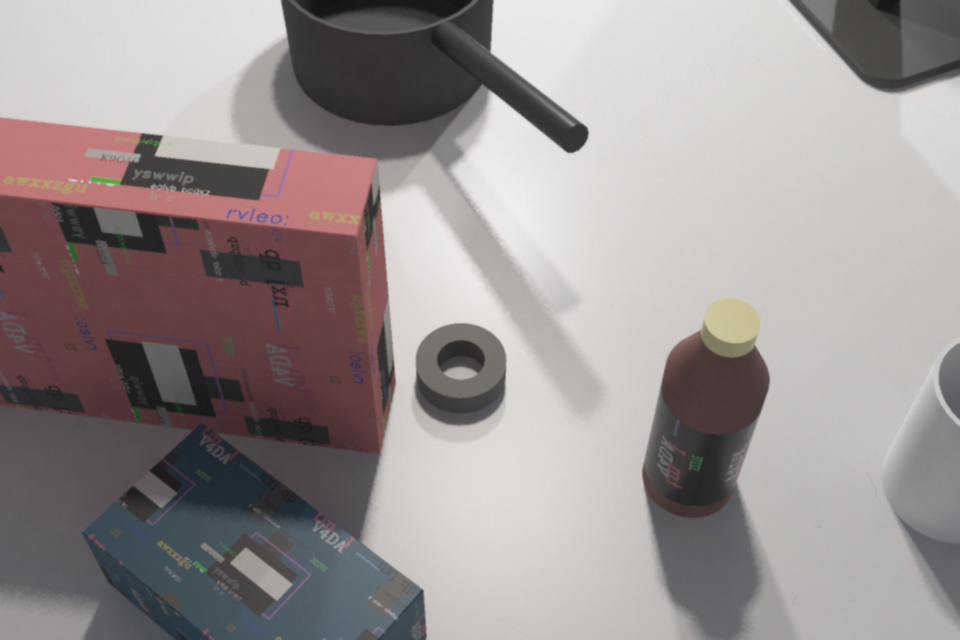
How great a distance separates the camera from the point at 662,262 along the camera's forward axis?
909 millimetres

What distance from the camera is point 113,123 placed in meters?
0.990

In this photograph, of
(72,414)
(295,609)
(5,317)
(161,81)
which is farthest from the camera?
(161,81)

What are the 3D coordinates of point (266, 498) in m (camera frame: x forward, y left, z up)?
(0.716, 0.122, -0.102)

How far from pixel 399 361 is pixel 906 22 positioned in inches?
21.19

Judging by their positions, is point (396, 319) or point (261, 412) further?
point (396, 319)

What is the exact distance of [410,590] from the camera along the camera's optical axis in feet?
2.239

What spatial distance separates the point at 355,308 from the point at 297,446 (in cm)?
16.4

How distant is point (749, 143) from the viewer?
0.982 m

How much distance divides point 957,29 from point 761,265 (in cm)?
31.7

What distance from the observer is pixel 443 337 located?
844mm

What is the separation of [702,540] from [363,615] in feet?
0.743

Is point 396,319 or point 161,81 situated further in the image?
point 161,81

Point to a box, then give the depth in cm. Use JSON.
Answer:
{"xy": [245, 556], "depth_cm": 69.4}

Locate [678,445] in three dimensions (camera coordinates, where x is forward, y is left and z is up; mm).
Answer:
(728, -115, -73)

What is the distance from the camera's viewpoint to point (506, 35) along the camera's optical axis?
1.056m

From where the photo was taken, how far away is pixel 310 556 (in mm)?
694

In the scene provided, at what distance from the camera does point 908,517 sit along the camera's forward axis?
779 millimetres
